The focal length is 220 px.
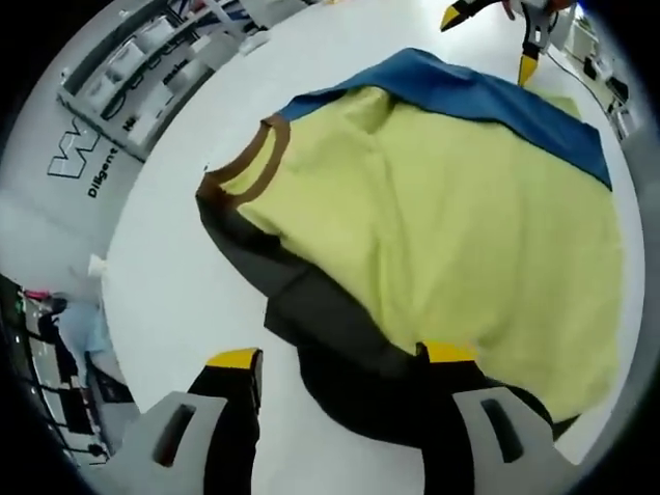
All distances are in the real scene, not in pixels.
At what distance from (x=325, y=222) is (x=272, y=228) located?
1.60 inches

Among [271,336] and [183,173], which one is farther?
[183,173]

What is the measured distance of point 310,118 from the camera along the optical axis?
205mm

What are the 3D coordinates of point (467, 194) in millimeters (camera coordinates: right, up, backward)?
(97, 38, -131)

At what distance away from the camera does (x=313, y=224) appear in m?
0.157

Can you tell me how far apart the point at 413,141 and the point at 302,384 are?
0.684 feet

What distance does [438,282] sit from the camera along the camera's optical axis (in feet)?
0.400

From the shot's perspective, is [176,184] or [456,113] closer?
[456,113]

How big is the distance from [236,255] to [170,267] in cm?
18.0

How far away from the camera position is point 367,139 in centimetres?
17.3

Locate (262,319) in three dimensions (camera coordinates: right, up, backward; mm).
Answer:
(-55, -58, -166)

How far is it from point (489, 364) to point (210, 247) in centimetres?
26.8

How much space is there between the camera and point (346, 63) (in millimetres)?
249

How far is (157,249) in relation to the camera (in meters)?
0.276

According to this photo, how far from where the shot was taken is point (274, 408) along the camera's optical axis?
13.8 cm

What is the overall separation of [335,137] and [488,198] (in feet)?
0.459

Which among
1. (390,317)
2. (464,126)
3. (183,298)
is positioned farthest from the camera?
(183,298)

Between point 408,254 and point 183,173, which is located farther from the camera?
point 183,173

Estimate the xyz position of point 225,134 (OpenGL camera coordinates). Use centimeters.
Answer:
(-17.0, 18.3, -29.5)

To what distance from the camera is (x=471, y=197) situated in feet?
0.425

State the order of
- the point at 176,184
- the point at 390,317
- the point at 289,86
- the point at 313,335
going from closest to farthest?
the point at 313,335 → the point at 390,317 → the point at 289,86 → the point at 176,184

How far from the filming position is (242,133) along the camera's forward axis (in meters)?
0.272

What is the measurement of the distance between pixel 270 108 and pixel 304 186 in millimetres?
191
